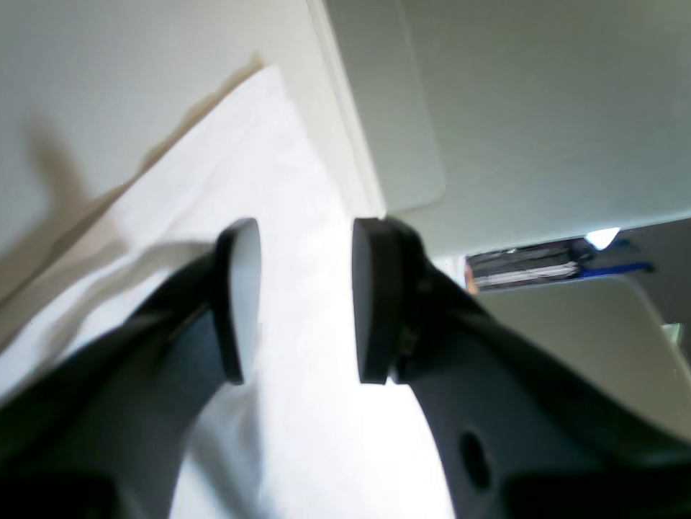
The white cloth at (292, 303) lies at roughly 325 millimetres from the camera.
From the viewpoint of this photo, the point at (102, 347) is 65 millimetres away.
The point at (676, 366) has a depth from the camera of 964 millimetres.
The camera sees the point at (613, 156) at a depth of 542 millimetres.
In the depth comparison of the point at (24, 299) and the point at (304, 264), the closer one is the point at (24, 299).
Of the two, the point at (24, 87) and the point at (165, 102), the farther is the point at (165, 102).
The straight-line distance between the point at (24, 87) and the point at (24, 299) is 96 millimetres.
